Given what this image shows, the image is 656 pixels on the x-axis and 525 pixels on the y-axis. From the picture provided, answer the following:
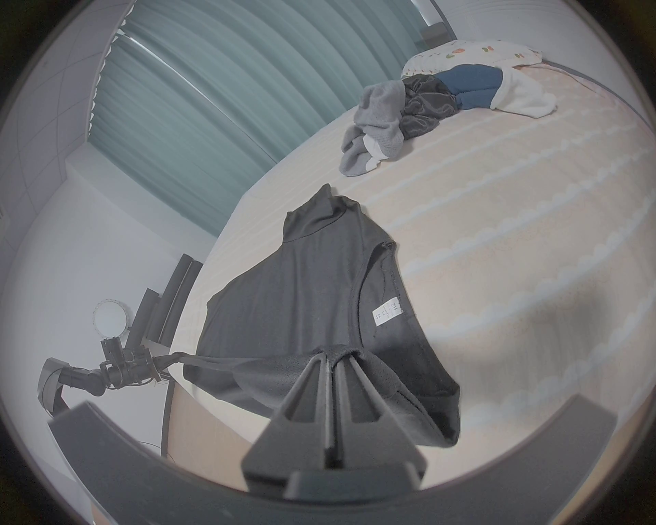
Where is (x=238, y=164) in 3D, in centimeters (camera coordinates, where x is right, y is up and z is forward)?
(-81.8, 89.9, 139.6)

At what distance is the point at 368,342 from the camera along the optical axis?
17.3 centimetres

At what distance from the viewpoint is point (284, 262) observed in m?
0.352

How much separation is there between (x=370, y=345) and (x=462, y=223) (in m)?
0.173

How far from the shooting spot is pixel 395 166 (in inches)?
11.94

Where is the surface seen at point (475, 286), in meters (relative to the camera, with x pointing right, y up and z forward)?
(0.140, -0.023, 0.137)

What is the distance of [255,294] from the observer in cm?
36.2

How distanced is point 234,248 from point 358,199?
58.6 cm

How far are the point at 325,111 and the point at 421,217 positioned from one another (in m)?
1.302

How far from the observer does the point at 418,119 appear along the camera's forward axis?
0.970ft

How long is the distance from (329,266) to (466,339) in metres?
0.194

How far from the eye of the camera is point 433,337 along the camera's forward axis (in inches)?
5.55

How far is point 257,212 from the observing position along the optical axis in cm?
75.8

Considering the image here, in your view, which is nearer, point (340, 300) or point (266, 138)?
point (340, 300)

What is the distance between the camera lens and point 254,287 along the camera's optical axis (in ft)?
1.260

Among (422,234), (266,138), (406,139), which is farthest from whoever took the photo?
(266,138)

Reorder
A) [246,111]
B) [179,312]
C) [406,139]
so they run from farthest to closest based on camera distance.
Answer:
1. [179,312]
2. [246,111]
3. [406,139]

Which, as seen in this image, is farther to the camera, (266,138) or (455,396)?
(266,138)

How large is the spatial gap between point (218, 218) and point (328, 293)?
7.834 feet

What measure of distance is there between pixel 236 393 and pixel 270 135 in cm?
157.2

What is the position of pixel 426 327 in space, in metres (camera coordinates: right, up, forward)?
(0.094, -0.062, 0.150)

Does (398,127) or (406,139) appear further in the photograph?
(406,139)

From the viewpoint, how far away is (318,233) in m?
0.323
